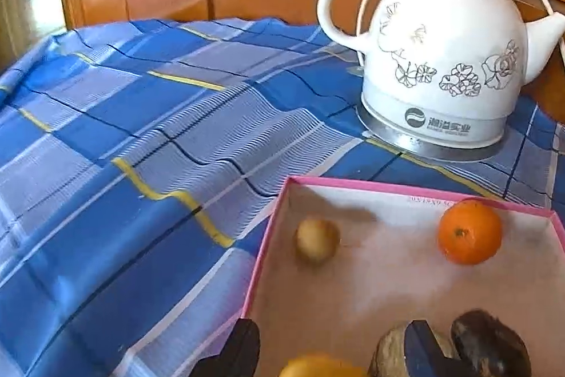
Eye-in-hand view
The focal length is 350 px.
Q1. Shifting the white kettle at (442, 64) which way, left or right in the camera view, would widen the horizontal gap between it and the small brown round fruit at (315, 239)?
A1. right

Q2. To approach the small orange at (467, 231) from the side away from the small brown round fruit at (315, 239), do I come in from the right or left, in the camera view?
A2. right

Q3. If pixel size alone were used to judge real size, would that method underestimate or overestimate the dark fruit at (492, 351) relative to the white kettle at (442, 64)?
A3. overestimate

